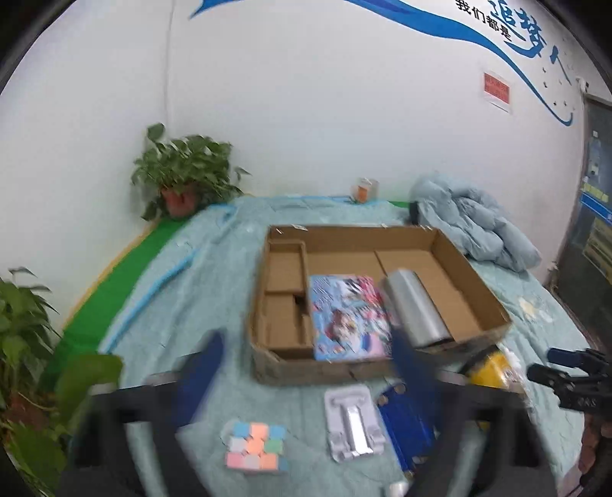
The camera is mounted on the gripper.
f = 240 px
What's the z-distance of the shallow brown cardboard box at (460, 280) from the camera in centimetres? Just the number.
46.9
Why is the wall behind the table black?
The wall isn't black; it's white with blue decoration.
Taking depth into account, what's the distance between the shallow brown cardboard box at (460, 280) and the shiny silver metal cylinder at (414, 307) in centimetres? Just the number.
23.2
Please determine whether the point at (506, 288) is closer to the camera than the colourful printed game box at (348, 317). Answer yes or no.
no
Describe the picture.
A table covered in pale blue-green cloth holds an open cardboard box and various small items, with leafy plants at the left and a white wall behind.
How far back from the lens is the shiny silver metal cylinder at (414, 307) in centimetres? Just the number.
34.3
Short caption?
Cardboard box on a cloth-covered table
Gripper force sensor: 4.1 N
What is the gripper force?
The gripper force reads 4.1 N.
